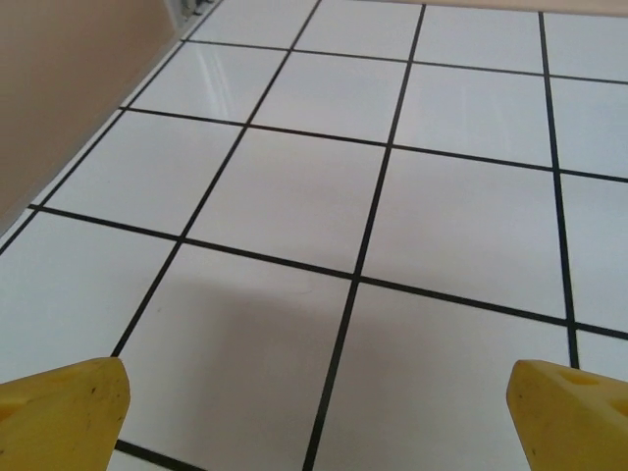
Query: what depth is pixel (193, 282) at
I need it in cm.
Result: 20.0 centimeters.
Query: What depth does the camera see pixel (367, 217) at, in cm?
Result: 21.8 centimeters.
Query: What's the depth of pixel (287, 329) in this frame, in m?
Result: 0.182 meters.
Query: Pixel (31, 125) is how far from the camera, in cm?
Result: 27.9 centimeters.
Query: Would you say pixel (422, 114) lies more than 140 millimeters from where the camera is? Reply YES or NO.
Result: YES.
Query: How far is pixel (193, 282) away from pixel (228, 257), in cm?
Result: 2.2 centimeters.
